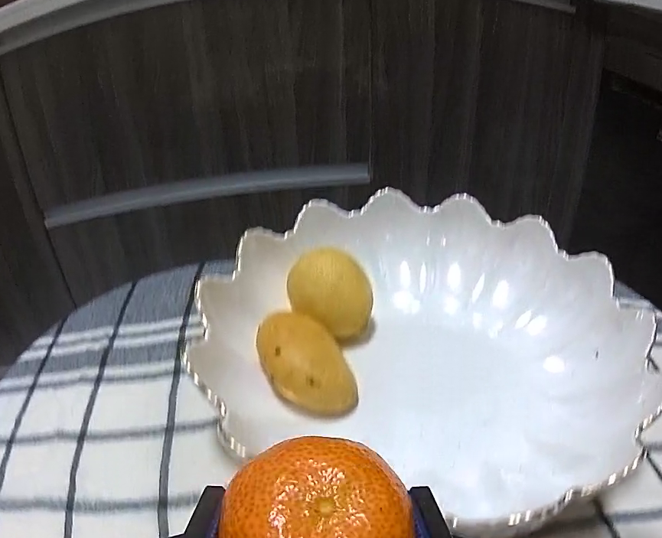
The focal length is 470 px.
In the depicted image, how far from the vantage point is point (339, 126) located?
75.2 centimetres

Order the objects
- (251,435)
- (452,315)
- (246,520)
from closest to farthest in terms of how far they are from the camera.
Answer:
(246,520), (251,435), (452,315)

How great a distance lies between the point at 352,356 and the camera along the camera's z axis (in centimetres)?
31.5

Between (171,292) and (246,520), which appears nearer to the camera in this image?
(246,520)

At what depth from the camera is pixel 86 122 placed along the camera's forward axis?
67.7 centimetres

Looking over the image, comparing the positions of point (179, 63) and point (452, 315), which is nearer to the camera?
point (452, 315)

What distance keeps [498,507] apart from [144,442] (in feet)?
0.697

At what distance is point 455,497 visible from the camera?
0.714 feet

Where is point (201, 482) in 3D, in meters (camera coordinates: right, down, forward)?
(-0.074, 0.118, 0.238)

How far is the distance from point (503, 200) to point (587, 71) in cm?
30.8

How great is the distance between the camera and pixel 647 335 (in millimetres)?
243

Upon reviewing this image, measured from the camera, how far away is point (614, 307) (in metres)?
0.278

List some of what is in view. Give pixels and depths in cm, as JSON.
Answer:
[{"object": "checked cloth", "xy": [76, 472], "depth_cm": 24.0}]

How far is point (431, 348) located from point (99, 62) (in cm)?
65.7

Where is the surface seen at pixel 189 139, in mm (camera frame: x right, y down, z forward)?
(-225, -220, 729)

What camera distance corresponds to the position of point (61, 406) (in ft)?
0.944

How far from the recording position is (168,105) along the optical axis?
69.3 centimetres

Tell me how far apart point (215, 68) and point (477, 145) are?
0.450 meters
